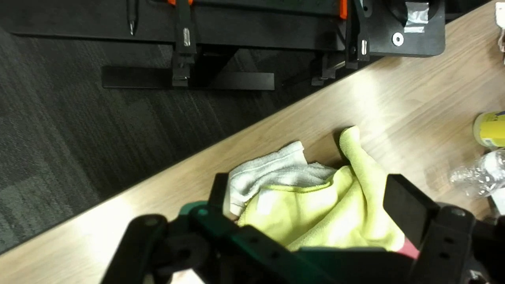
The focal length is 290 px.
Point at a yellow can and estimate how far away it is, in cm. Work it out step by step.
Pixel: (491, 129)
Endpoints: (488, 112), (488, 148)
Size in the image = 148 − 112 = 36 px
True size ≈ 6.8 cm
Distance from the camera = focal length × true size / size in the image = 290 × 6.8 / 36 = 54.8 cm
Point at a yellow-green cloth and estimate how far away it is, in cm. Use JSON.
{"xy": [335, 213], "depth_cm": 37.7}
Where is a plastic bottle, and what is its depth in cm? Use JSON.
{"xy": [479, 173], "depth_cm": 54.7}
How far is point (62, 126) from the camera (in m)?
0.984
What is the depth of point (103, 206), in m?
0.370
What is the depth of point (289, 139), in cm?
44.8
